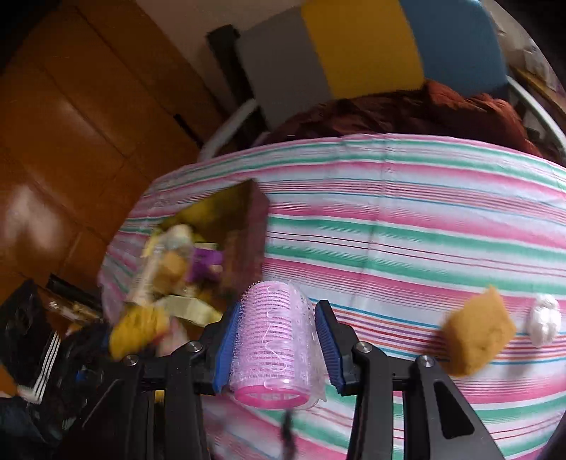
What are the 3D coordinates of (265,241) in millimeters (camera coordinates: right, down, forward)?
(-18, -7, 301)

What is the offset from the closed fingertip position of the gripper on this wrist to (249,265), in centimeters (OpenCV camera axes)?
(-3.4, -1.5, 11.7)

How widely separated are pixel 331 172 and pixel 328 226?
0.342 ft

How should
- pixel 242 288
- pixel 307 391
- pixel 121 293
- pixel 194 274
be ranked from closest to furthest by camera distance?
pixel 307 391 < pixel 242 288 < pixel 194 274 < pixel 121 293

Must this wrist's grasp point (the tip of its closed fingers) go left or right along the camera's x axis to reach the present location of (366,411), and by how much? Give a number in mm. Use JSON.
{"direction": "right", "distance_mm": 23}

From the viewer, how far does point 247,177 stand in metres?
0.425

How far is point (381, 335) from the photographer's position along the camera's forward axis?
17.5cm

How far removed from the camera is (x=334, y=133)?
510 millimetres

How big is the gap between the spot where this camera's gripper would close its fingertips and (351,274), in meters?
0.121

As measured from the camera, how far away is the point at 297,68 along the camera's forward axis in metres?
0.665

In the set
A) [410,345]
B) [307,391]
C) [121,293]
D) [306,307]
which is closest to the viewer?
[307,391]

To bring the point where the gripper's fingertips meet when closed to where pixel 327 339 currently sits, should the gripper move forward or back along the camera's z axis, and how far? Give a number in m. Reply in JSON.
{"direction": "back", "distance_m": 0.041}

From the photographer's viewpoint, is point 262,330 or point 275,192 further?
point 275,192

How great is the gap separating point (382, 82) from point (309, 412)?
0.923 meters

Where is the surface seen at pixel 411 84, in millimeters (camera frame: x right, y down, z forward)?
(473, -575, 498)

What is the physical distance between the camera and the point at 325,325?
9.4 cm

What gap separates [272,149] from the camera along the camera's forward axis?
0.449 metres

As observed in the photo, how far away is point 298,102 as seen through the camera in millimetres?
804

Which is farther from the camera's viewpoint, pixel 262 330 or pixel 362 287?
pixel 362 287

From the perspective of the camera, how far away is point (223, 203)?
0.365 metres

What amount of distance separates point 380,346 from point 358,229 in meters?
0.137

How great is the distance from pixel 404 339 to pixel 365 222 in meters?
0.143

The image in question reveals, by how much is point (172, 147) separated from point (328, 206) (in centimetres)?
115.7

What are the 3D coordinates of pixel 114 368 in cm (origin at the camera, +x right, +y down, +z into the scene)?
(-6.2, 4.6, 5.5)

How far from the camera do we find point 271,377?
0.075m

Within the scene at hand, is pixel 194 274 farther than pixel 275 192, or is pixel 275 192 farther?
pixel 275 192

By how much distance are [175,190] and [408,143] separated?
2.062 feet
